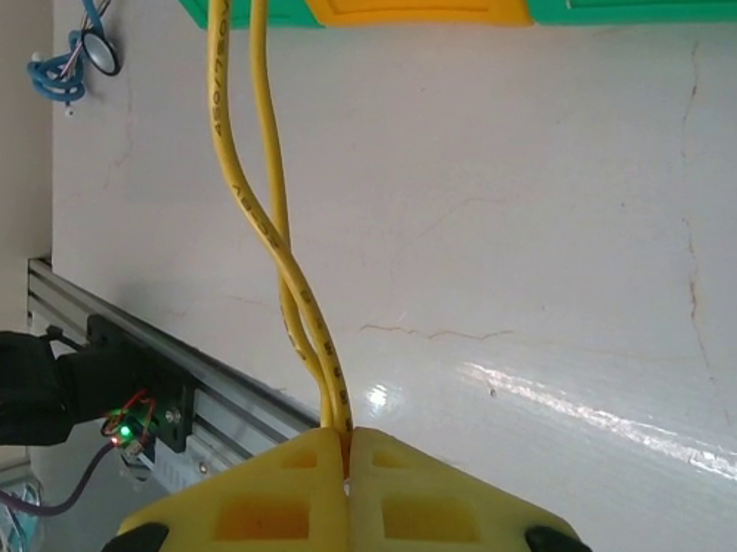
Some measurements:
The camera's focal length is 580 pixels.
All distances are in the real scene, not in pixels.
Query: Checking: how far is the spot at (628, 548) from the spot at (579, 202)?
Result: 143 millimeters
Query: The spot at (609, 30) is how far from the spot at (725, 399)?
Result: 147 millimeters
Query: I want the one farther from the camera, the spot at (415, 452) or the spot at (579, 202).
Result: the spot at (579, 202)
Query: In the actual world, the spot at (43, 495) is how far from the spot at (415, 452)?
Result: 843 millimeters
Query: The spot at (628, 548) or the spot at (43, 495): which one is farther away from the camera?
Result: the spot at (43, 495)
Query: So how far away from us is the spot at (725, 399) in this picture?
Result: 218 millimeters
